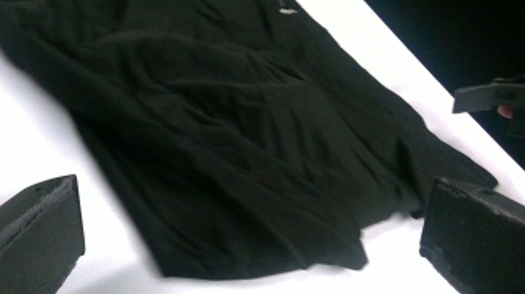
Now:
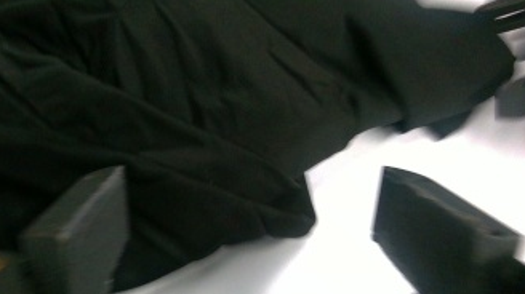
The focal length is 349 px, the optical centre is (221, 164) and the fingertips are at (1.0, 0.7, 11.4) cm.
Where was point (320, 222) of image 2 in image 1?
[371, 264]
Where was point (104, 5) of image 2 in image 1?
[259, 98]
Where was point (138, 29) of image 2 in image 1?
[278, 118]
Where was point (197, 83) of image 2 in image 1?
[309, 158]
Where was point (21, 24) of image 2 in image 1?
[201, 95]
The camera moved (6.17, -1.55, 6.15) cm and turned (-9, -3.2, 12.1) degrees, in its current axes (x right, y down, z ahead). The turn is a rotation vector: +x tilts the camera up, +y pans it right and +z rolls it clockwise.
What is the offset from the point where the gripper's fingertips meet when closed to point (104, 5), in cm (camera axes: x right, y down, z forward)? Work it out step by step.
Same point in image 1: (259, 98)
Lens distortion: small
Without the rotation = (259, 98) rotated by (9, 3.2, -12.1) degrees = (259, 30)
Shift in x = 259 - 104 = 155 px
Pixels from centre = 259 - 221 = 38 px
Depth = (focal length × move right - pixels from centre × move ahead) / shift = (349 × 6.17 - 38 × 6.15) / 155 = (2153.33 - 233.7) / 155 = 1919.63 / 155 = 12.4 cm
Right of the camera = (x - centre x) × depth / focal length = (104 - 221) × 12.4 / 349 = -4.2 cm
Down from the camera = (y - centre y) × depth / focal length = (5 - 164) × 12.4 / 349 = -5.6 cm
From the fingertips = (right, down, depth) - fingertips = (-4.2, -5.6, 12.4) - (1.0, 0.7, 11.4) = (-5.2, -6.3, 1.0) cm
Would the fingertips close on that exact spot? no
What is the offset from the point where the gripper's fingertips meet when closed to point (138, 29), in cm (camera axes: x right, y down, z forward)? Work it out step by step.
Same point in image 1: (278, 118)
Lens distortion: small
Without the rotation = (278, 118) rotated by (9, 3.2, -12.1) degrees = (283, 46)
Shift in x = 283 - 138 = 145 px
Pixels from centre = 283 - 221 = 62 px
Depth = (focal length × move right - pixels from centre × move ahead) / shift = (349 × 6.17 - 62 × 6.15) / 145 = (2153.33 - 381.3) / 145 = 1772.03 / 145 = 12.2 cm
Right of the camera = (x - centre x) × depth / focal length = (138 - 221) × 12.2 / 349 = -2.9 cm
Down from the camera = (y - centre y) × depth / focal length = (29 - 164) × 12.2 / 349 = -4.7 cm
From the fingertips = (right, down, depth) - fingertips = (-2.9, -4.7, 12.2) - (1.0, 0.7, 11.4) = (-3.9, -5.4, 0.8) cm
Would the fingertips close on that exact spot? no
